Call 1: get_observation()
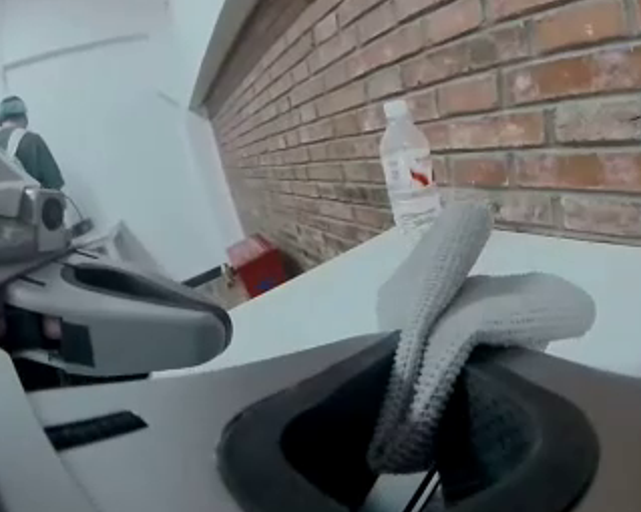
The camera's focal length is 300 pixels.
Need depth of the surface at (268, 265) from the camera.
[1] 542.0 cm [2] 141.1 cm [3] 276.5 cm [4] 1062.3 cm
[2]

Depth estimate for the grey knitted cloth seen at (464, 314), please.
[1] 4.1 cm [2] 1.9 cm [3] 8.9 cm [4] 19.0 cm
[3]

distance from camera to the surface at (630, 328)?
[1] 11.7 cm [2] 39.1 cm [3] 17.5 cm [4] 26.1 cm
[3]

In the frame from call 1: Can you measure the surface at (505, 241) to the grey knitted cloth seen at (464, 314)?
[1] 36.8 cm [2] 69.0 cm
[1]

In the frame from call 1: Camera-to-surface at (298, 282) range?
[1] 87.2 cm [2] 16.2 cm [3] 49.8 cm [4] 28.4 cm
[3]

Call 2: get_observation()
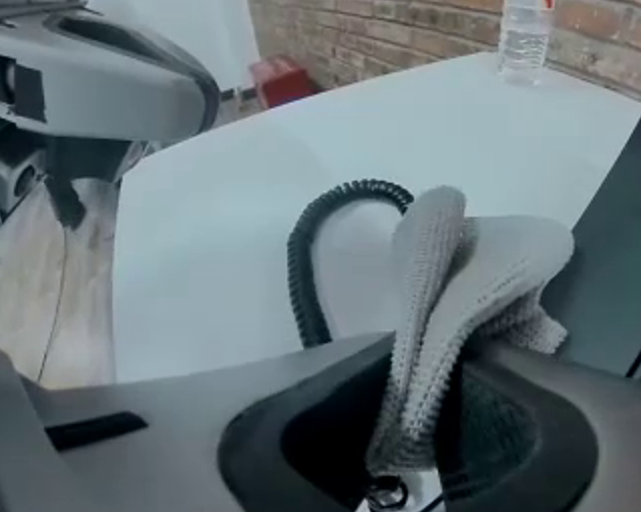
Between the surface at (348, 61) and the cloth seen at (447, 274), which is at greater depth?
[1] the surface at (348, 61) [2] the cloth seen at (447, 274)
[1]

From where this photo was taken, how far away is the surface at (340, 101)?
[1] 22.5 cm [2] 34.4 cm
[2]

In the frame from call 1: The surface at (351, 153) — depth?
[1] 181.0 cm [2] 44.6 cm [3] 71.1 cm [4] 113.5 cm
[3]

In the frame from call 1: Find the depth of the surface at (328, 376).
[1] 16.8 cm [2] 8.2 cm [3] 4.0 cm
[2]

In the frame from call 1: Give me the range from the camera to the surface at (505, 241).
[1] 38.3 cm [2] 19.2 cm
[1]

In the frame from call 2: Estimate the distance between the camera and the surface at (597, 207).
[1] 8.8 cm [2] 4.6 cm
[1]

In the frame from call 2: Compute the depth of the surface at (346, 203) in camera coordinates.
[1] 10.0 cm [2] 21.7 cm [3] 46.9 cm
[2]

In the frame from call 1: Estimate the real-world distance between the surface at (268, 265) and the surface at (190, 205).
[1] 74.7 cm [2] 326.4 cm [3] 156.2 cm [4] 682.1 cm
[3]

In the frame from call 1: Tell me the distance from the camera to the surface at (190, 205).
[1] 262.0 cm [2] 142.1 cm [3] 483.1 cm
[1]

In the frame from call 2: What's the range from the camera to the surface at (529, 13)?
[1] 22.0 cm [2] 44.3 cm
[1]

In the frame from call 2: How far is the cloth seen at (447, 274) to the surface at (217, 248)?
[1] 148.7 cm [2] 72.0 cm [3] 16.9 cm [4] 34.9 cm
[3]

